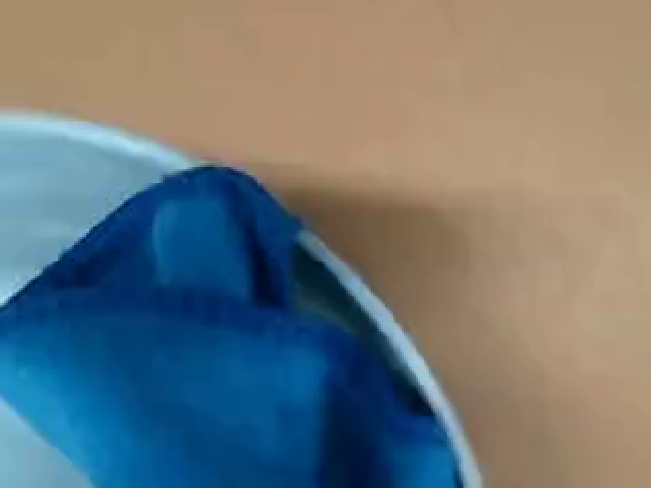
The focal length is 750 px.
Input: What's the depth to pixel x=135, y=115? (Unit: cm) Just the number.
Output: 16.8
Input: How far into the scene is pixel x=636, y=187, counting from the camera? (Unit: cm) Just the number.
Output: 16.1
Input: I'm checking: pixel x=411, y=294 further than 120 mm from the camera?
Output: yep
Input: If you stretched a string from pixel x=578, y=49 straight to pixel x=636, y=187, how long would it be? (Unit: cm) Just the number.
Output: 3.2
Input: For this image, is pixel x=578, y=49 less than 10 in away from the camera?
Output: yep
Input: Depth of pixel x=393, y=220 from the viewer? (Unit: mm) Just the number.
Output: 164
